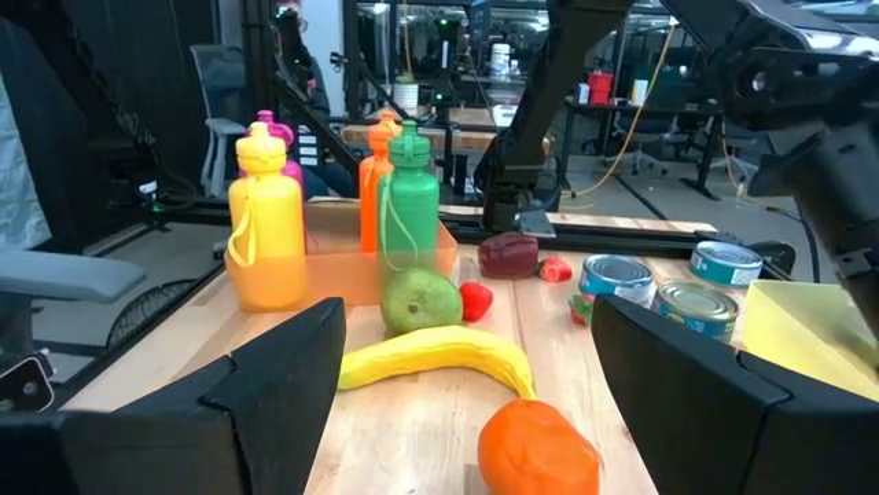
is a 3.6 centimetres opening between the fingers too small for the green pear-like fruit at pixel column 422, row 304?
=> Yes.
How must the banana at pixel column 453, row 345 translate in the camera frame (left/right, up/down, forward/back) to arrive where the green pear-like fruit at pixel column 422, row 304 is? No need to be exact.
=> 3 centimetres to the left, 3 centimetres up, 2 centimetres forward.
